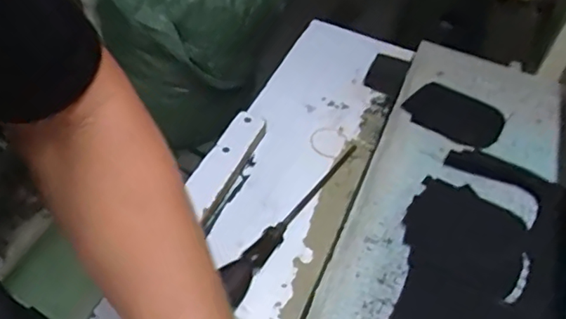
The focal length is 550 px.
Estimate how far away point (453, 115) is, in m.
0.656
